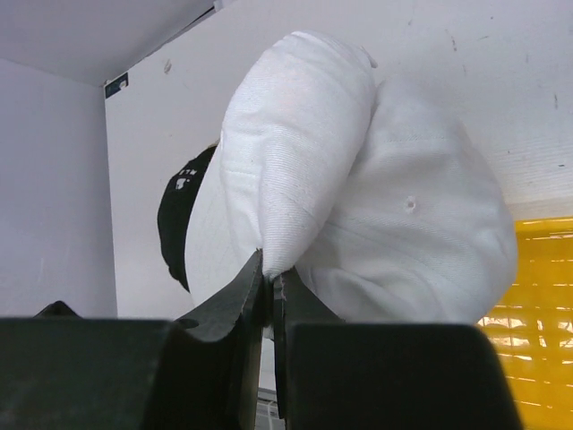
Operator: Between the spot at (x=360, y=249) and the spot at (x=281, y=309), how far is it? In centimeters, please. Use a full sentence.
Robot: In the real scene, the spot at (x=281, y=309) and the spot at (x=360, y=249) are separated by 8 cm, point to point.
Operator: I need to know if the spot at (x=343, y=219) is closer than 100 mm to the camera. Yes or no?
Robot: no
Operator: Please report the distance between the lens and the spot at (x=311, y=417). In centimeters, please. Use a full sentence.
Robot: Looking through the camera, the spot at (x=311, y=417) is about 3 cm away.
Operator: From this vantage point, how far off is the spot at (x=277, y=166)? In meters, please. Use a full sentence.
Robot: In camera coordinates, the spot at (x=277, y=166) has a depth of 0.14 m.
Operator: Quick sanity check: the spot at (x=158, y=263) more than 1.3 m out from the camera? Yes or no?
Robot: no
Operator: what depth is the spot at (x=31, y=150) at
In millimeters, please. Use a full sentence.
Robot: In camera coordinates, the spot at (x=31, y=150) has a depth of 805 mm.
